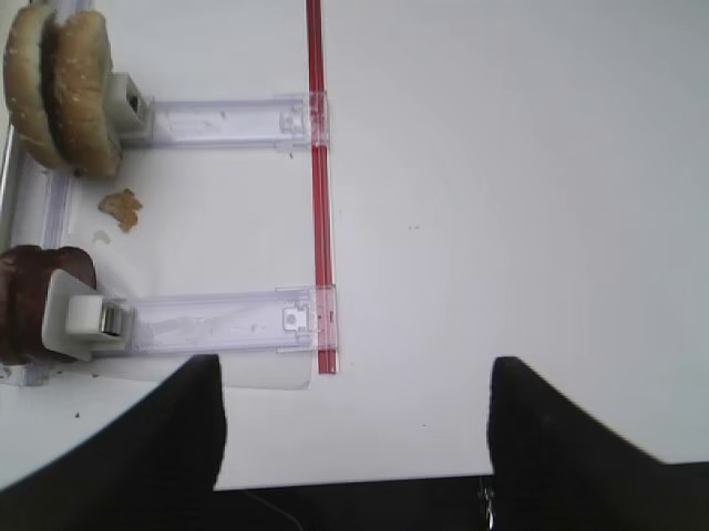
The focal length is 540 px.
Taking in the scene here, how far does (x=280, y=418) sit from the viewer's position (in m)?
0.30

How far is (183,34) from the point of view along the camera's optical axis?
1.258ft

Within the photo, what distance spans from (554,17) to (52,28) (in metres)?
0.33

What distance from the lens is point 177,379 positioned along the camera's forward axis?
10.3cm

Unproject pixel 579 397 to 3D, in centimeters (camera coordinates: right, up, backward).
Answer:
(12.9, -8.7, -31.6)

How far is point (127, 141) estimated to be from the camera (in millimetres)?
351

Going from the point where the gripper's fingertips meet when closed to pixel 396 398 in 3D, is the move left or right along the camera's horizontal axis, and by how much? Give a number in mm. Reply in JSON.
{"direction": "right", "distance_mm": 22}

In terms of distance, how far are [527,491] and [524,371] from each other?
2.2 centimetres

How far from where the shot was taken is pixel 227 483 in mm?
292

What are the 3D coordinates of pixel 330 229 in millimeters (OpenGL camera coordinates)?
(-17, 12, -343)

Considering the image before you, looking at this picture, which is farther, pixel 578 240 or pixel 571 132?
pixel 571 132

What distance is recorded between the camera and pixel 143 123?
1.135 ft

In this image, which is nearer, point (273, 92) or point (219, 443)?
point (219, 443)

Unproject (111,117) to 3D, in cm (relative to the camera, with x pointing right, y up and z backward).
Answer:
(-14.2, 7.6, -31.4)

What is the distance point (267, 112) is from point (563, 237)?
0.21 meters

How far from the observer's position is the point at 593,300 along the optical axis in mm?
336

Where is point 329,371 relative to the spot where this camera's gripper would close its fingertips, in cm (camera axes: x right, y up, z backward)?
(-1.6, -3.8, -19.5)

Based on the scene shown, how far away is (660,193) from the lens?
0.36 meters

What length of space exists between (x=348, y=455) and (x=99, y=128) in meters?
0.22

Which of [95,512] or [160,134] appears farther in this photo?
[160,134]

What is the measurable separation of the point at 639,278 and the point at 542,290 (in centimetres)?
6.3

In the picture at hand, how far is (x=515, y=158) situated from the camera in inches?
14.39

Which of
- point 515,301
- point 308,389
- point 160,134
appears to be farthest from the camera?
point 160,134

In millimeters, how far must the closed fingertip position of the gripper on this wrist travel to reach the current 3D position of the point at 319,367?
200

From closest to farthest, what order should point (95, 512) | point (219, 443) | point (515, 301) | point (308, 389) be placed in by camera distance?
1. point (95, 512)
2. point (219, 443)
3. point (308, 389)
4. point (515, 301)

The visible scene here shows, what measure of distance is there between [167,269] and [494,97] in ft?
0.81

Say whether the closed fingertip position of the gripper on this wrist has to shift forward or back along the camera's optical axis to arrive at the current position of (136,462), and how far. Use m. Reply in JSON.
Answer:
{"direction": "back", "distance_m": 0.042}
